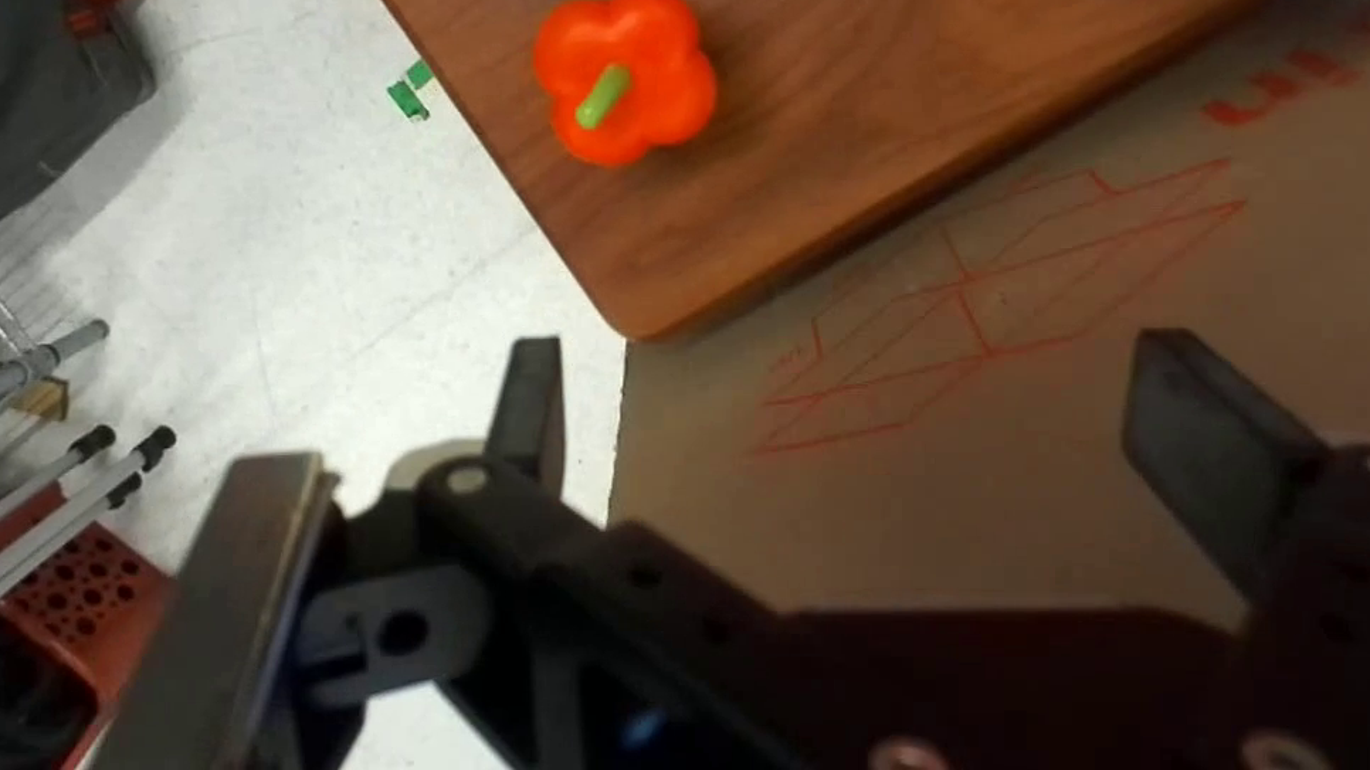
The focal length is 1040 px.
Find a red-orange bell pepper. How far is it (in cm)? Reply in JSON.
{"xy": [623, 63], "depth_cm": 26.9}
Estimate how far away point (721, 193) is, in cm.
32.9
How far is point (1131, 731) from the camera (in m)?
0.08
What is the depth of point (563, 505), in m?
0.11
